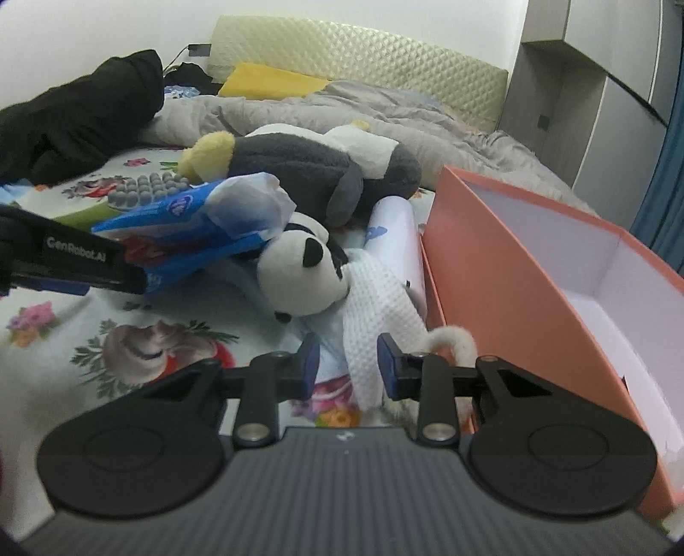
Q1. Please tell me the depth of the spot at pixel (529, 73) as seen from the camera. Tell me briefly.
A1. About 150.3 cm.

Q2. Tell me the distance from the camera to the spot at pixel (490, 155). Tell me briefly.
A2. About 81.5 cm from the camera.

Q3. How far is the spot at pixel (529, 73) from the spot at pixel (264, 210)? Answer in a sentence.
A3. They're about 213.1 cm apart.

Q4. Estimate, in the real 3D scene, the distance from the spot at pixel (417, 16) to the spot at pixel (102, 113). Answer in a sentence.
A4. I'd say 181.3 cm.

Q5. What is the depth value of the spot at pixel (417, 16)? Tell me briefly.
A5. Estimated at 144.1 cm.

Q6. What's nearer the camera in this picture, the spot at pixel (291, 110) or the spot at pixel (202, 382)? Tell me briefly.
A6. The spot at pixel (202, 382), I think.

